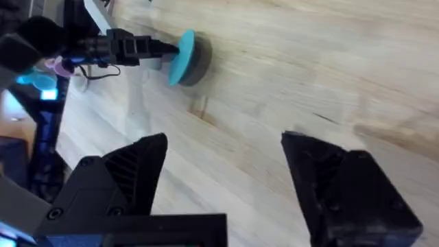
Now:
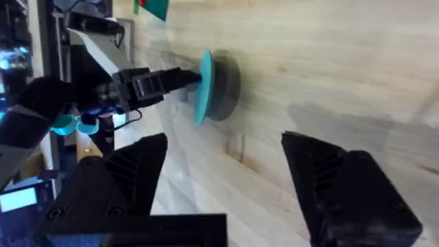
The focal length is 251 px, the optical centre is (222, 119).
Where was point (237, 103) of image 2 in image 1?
[206, 73]
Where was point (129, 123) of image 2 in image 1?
[89, 87]
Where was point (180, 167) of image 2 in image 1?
[142, 125]
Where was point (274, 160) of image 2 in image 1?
[228, 115]
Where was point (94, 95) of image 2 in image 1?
[81, 45]
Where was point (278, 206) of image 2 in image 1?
[225, 149]
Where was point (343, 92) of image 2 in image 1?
[281, 70]
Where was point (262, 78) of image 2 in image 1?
[229, 56]
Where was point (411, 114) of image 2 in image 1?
[315, 84]
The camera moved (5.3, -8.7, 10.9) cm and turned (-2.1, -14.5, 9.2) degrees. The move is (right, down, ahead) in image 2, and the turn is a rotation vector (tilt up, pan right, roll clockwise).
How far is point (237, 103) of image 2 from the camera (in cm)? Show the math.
In image 1: (206, 73)
Lens distortion: small
With the camera's turn undone = (206, 73) rotated by (2.1, 14.5, -9.2) degrees = (262, 61)
Disparity in y = 61 − 103 = -42 px
Pixels from centre = 61 − 119 = -58 px
Depth = (focal length × move down − pixels from centre × move ahead) / disparity = (251 × (-8.7) − (-58) × 10.9) / (-42) = (-2183.7 − (-632.2)) / (-42) = -1551.5 / (-42) = 36.9 cm
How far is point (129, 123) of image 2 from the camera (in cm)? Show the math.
In image 1: (89, 87)
Lens distortion: small
With the camera's turn undone = (89, 87) rotated by (2.1, 14.5, -9.2) degrees = (158, 96)
Disparity in x = 158 − 129 = 29 px
Pixels from centre = 158 − 222 = -64 px
Depth = (focal length × move right − pixels from centre × move ahead) / disparity = (251 × 5.3 − (-64) × 10.9) / 29 = (1330.3 − (-697.6)) / 29 = 2027.9 / 29 = 69.9 cm
